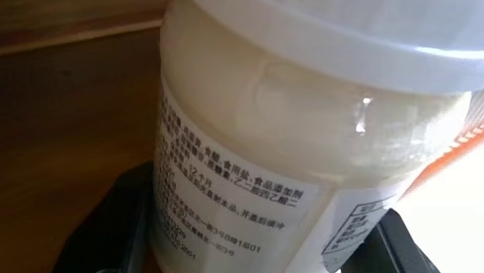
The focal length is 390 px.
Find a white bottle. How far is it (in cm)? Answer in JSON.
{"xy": [417, 12], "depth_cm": 4.7}
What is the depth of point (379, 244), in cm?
8.0
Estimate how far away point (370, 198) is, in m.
0.062
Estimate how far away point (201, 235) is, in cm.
7.2
